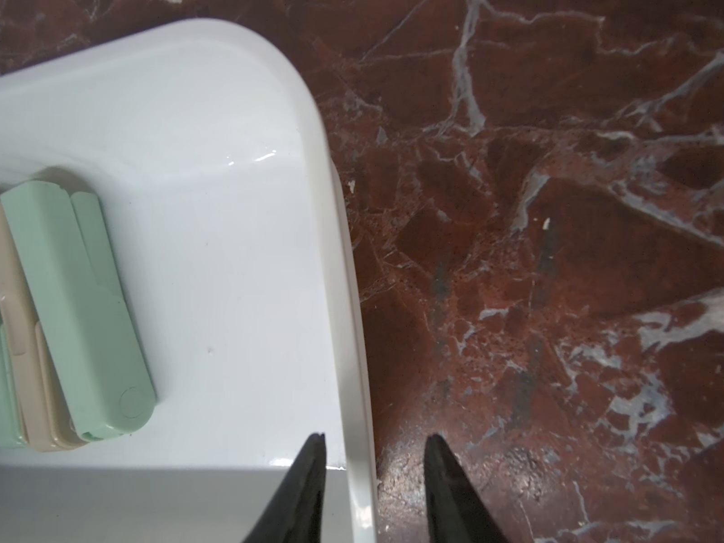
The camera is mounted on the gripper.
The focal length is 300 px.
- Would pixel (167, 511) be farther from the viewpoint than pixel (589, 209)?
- yes
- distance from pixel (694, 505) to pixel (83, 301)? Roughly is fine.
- about 33 centimeters
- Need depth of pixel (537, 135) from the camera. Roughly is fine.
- about 15 centimeters
